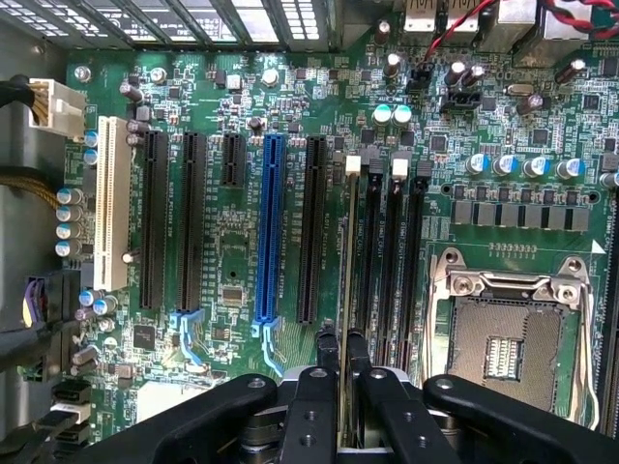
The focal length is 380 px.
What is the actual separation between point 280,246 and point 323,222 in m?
0.025

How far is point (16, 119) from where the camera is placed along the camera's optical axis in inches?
7.14

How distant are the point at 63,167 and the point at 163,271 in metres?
0.079

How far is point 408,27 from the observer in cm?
16.4

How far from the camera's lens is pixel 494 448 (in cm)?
8.9

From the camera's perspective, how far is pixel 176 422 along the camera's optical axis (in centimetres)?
8.2

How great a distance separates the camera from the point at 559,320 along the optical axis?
176 mm

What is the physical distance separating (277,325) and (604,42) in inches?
7.90

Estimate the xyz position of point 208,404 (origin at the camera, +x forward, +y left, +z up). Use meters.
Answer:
(0.090, 0.024, -0.040)

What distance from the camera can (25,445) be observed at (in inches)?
7.94

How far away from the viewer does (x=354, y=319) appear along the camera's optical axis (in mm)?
187

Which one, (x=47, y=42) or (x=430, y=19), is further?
(x=47, y=42)

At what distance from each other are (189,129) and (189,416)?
0.149 metres

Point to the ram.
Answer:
(344, 271)

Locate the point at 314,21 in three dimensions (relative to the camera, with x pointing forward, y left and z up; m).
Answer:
(0.155, -0.002, 0.088)

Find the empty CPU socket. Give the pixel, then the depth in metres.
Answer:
[503, 338], 0.181 metres

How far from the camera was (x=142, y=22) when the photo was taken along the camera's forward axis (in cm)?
16.8
